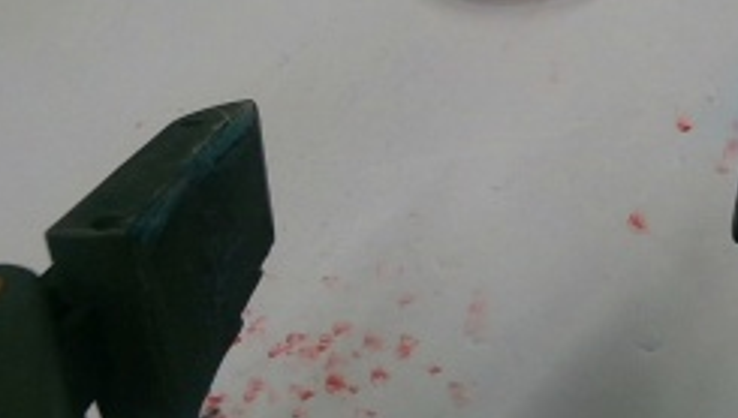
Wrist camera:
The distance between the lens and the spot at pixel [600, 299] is 14 cm.
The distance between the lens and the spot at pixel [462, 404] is 14 cm.
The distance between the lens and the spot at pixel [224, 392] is 16 cm.
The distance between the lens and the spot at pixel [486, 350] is 14 cm.
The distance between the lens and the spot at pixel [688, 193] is 14 cm.
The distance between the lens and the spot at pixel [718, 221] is 13 cm.
